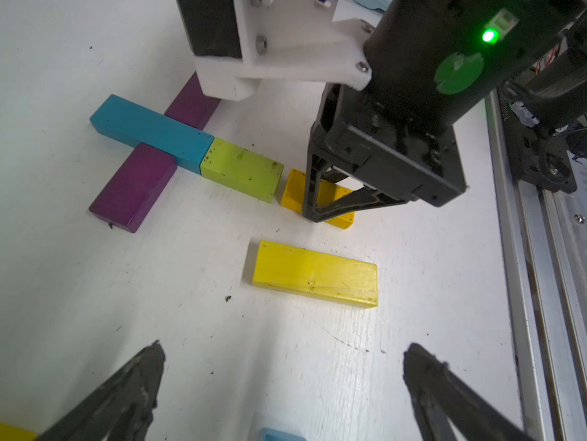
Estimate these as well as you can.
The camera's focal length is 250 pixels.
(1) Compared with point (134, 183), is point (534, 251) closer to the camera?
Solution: No.
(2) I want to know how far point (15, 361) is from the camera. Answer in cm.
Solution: 13 centimeters.
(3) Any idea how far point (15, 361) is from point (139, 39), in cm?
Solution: 27 centimeters.
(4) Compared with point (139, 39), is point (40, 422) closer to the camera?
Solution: Yes.
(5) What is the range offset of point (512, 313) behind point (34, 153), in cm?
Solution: 4 centimeters.
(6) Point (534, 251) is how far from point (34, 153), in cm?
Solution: 44 centimeters.
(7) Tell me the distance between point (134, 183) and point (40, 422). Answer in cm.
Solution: 13 centimeters.
